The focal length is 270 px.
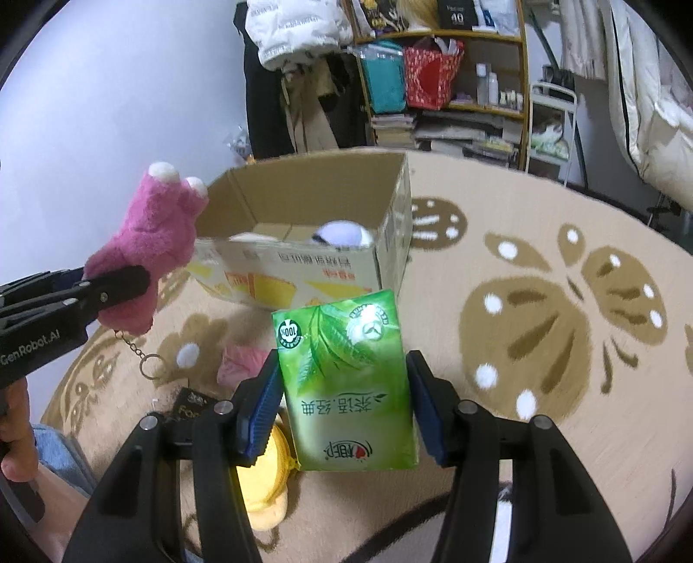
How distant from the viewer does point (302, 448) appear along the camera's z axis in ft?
0.308

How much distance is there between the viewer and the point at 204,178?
1076 millimetres

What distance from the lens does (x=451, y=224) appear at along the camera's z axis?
323 mm

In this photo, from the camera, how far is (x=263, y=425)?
0.076 metres

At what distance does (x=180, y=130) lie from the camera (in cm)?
87.0

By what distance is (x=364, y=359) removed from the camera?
94mm

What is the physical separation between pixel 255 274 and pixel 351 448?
18.0cm

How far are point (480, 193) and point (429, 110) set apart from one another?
0.817 m

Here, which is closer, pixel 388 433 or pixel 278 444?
pixel 388 433

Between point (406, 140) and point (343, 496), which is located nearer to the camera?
point (343, 496)

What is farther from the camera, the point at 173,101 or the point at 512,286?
the point at 173,101

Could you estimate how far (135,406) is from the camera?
0.737ft

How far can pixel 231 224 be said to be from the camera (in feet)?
1.131

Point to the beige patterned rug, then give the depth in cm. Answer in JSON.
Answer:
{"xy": [541, 303], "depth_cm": 22.2}

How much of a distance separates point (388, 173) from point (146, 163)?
1.131 metres

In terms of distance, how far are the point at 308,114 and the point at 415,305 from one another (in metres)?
1.108

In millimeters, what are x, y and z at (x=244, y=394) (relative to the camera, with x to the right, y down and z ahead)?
(-35, 37, 82)

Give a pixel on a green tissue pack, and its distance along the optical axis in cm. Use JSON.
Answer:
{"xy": [346, 386], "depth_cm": 9.4}

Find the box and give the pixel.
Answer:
(302, 243)

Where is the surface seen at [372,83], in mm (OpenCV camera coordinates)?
(107, -817, 838)
